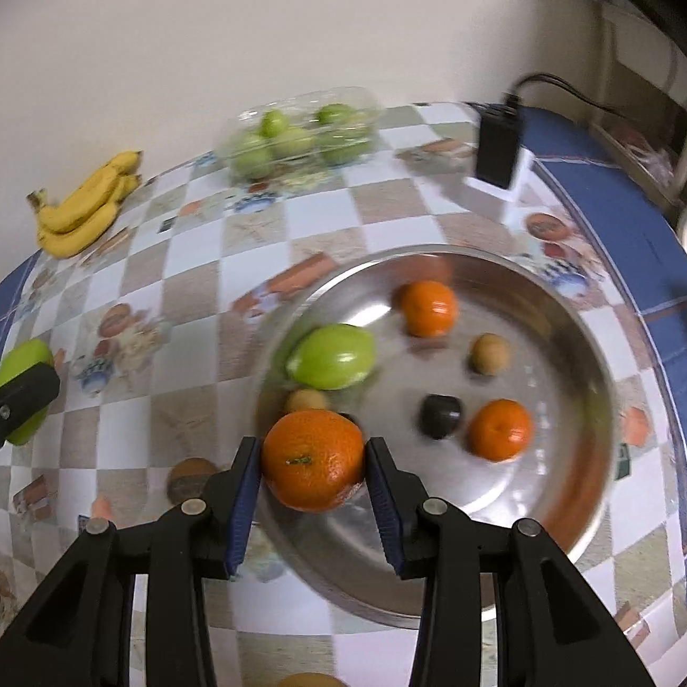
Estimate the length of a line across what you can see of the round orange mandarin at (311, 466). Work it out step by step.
Physical size ~ 3.8 cm
Endpoints: (309, 512), (315, 408)
Size in the image = sqrt((315 - 309)**2 + (512 - 408)**2) = 104 px
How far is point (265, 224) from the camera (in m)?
0.29
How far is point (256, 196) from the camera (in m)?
0.31
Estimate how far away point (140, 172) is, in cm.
40.2
